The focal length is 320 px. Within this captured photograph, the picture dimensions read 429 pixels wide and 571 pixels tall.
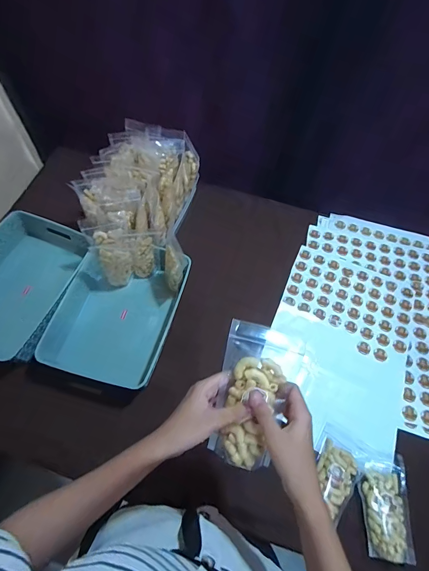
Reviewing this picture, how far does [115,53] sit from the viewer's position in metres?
1.007

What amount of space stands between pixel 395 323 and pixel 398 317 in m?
0.020

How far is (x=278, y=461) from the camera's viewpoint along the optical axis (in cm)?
35.4

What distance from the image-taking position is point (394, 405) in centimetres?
68.0

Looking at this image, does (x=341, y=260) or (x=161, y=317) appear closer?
(x=161, y=317)

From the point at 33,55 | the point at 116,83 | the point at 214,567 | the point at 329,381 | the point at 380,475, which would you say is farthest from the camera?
the point at 116,83

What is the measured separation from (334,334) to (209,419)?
1.574 ft

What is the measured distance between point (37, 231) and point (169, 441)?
679mm

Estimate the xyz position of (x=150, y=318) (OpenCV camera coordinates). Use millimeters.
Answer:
(-150, 77, 736)

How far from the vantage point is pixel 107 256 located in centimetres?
66.6

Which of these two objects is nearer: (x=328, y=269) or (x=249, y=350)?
(x=249, y=350)

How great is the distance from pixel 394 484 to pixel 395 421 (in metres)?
0.121

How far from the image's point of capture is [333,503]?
1.844 ft

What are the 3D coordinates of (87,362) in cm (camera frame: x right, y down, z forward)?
(-26.7, 16.1, 66.3)

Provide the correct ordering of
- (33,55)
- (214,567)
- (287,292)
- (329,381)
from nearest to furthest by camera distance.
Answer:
(214,567) < (329,381) < (287,292) < (33,55)

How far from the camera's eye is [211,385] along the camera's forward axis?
392mm

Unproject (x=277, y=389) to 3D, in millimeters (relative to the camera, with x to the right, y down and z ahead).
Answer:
(78, 129, 395)

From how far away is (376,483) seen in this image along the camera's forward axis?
23.47 inches

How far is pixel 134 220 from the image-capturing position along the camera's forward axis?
0.751m

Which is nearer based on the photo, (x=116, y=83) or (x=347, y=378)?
(x=347, y=378)

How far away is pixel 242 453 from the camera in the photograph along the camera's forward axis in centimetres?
38.6

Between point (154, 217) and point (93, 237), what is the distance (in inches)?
5.53

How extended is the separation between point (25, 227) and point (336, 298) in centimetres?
79.9
